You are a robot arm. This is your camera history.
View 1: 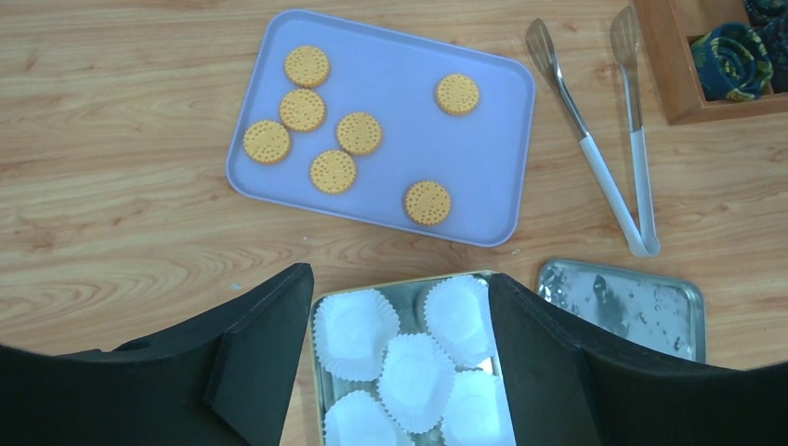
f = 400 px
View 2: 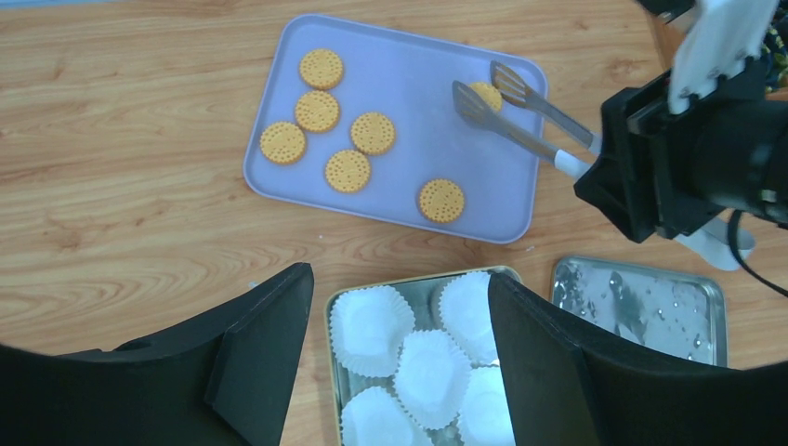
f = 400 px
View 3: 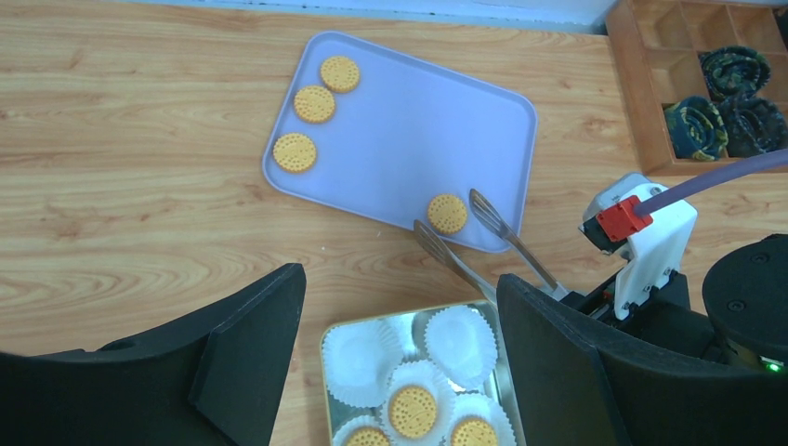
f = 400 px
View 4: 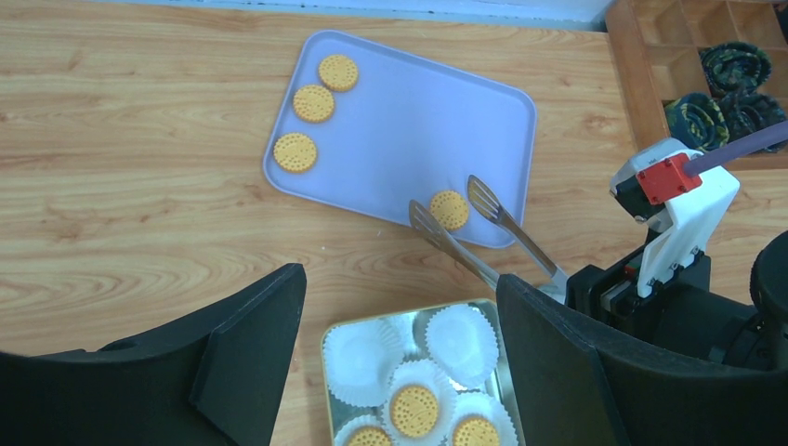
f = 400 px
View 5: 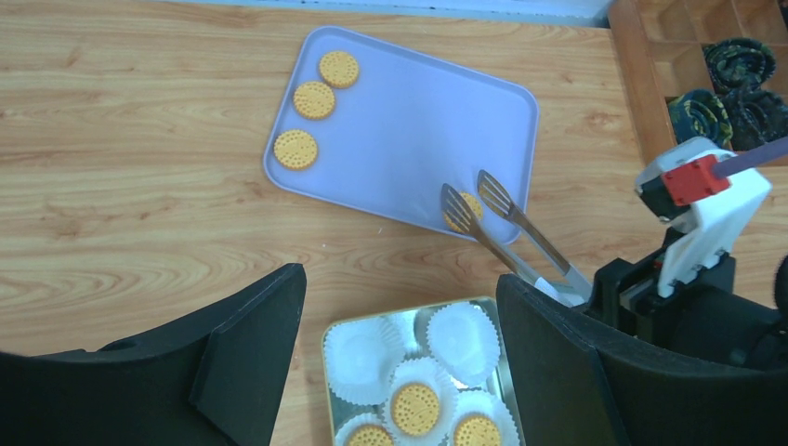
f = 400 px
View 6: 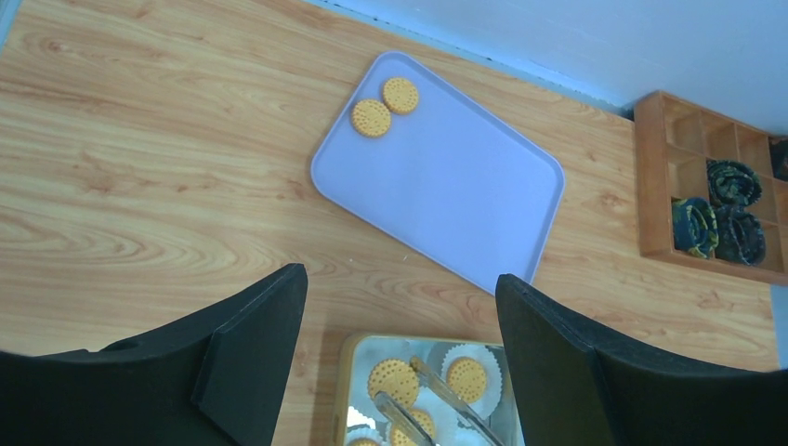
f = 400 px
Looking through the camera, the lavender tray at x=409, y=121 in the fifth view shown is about 493 mm away.
